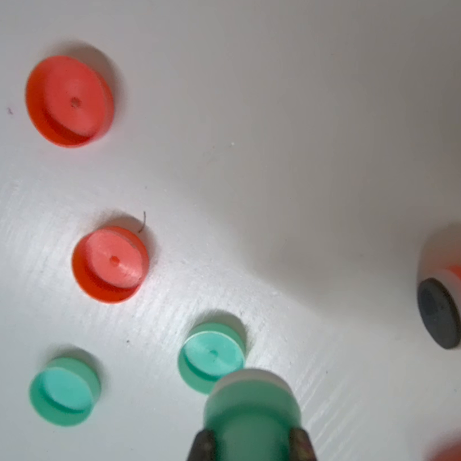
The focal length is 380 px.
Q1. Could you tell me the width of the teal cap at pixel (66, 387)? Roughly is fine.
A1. Maybe 26 millimeters.

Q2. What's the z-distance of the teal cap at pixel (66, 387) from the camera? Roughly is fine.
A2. The camera is 157 millimeters from the teal cap at pixel (66, 387).

